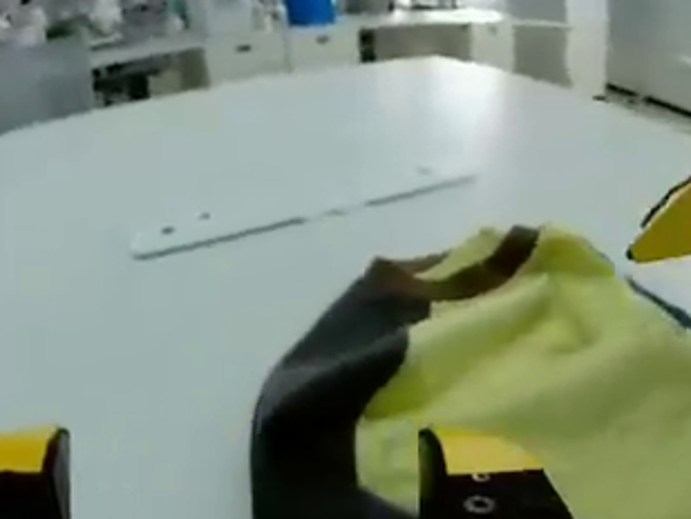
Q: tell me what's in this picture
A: a wrist-camera view of a white table in a lab-like room, with a yellow-green and dark grey garment, a long flat white piece and some yellow and black gripper parts.
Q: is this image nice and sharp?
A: no, it's fairly blurry and low-res, especially in the background.
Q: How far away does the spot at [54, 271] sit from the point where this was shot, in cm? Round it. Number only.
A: 29
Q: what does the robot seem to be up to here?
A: it looks like it's handling a garment on the table, maybe to fold or straighten it.
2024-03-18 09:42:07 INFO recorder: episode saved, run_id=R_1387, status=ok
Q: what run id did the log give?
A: the run id in the log is R_1387.
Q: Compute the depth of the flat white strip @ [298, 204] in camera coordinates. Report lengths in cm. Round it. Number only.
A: 37
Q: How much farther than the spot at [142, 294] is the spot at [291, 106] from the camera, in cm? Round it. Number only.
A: 39
